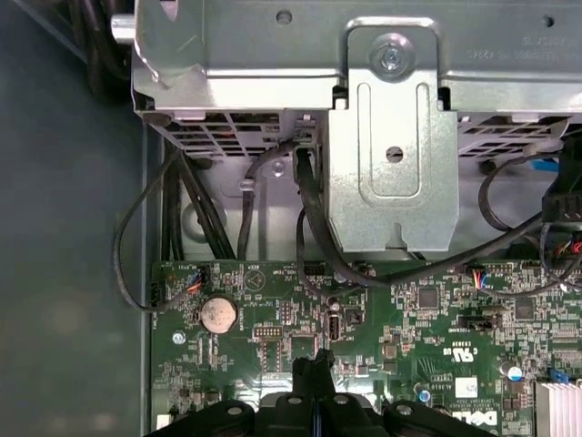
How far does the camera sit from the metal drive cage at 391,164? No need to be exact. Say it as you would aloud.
thirteen centimetres
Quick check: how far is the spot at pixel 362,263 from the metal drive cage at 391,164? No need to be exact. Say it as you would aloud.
nine centimetres
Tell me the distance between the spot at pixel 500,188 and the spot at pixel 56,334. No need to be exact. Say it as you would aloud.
twenty-five centimetres
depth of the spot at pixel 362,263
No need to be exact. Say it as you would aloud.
twenty-one centimetres
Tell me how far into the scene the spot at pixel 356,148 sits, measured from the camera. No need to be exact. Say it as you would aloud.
thirteen centimetres
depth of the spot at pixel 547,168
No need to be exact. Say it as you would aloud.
twenty-one centimetres
